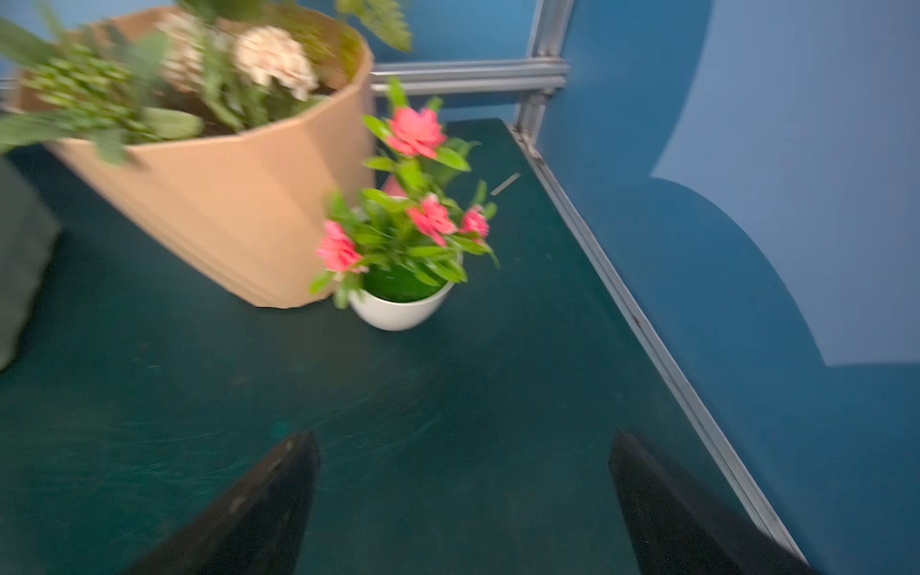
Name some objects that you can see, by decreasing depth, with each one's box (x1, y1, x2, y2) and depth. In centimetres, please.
pink flower potted plant: [312, 81, 497, 331]; 21.3 cm
large beige plant pot: [49, 8, 373, 308]; 20.7 cm

